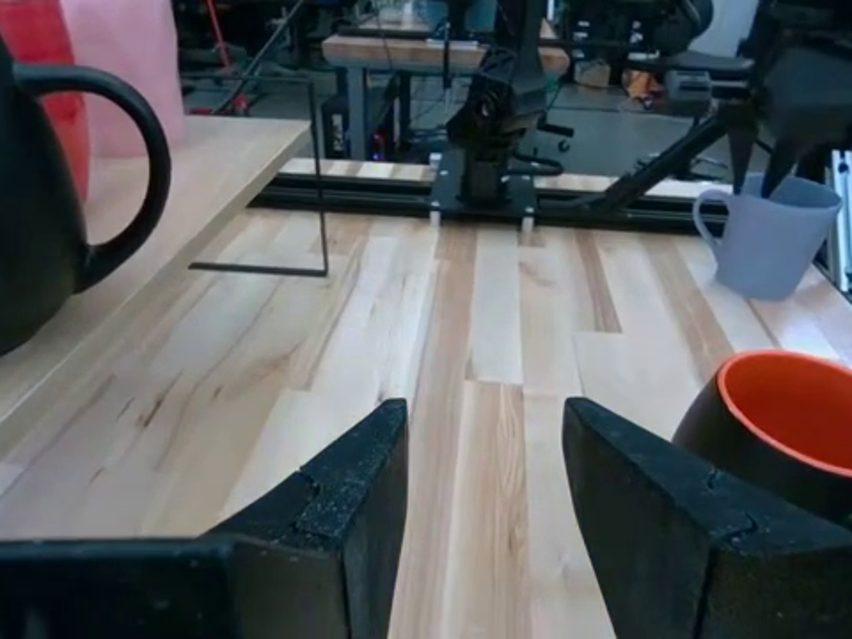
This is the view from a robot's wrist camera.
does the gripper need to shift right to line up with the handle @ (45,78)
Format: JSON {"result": false}
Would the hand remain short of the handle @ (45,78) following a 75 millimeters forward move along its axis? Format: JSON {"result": true}
